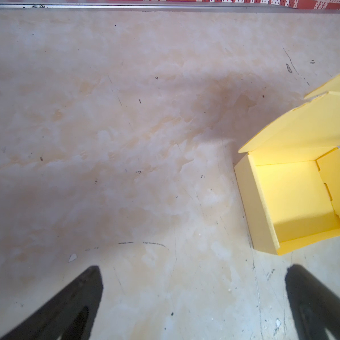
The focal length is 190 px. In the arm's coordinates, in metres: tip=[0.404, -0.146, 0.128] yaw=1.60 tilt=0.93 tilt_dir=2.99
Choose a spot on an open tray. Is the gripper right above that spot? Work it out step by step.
Open tray: pixel (298, 200)
Where the gripper would land: (166, 271)
Error right in the picture ≈ 0.184 m
Error up in the picture ≈ 0.082 m
Picture right, in the arm's axes = (cos(yaw), sin(yaw)) = (cos(1.60), sin(1.60)) = (-0.029, 1.000)
Picture up, in the arm's axes = (-sin(yaw), cos(yaw)) = (-1.000, -0.029)
Move = error right × picture right + error up × picture up = 0.184 × (-0.029, 1.000) + 0.082 × (-1.000, -0.029) = (-0.087, 0.182) m
New position = tip + move = (0.404, -0.146) + (-0.087, 0.182) = (0.317, 0.036) m
Length of the move = √((-0.087)² + 0.182²) = 0.202 m
Lined up (within 0.02 m)? 0.202 ≥ 0.02, so no
